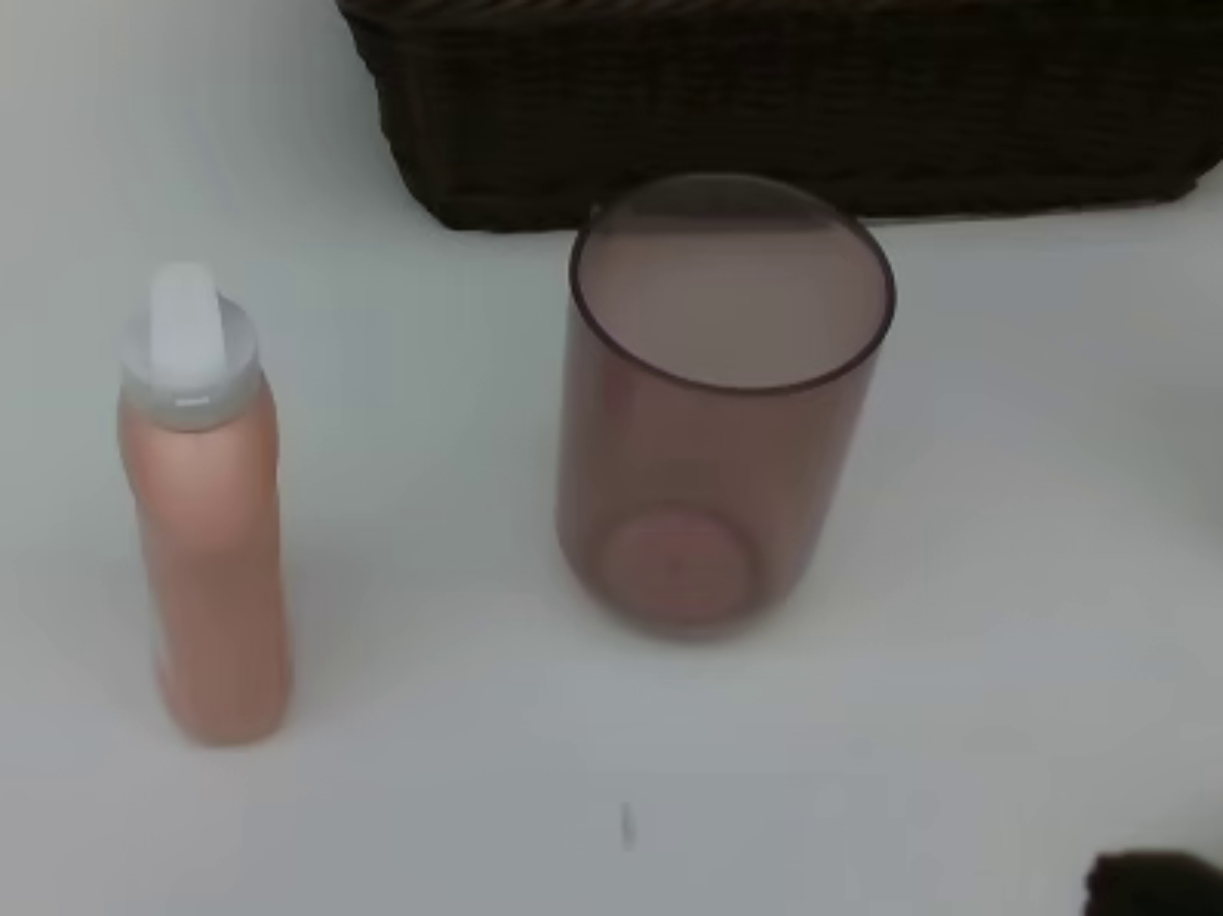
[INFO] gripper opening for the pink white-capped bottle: 0.03 m
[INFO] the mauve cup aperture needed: 0.06 m
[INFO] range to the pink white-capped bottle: 0.38 m
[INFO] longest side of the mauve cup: 0.11 m
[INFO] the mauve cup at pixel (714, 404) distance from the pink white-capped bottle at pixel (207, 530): 0.11 m
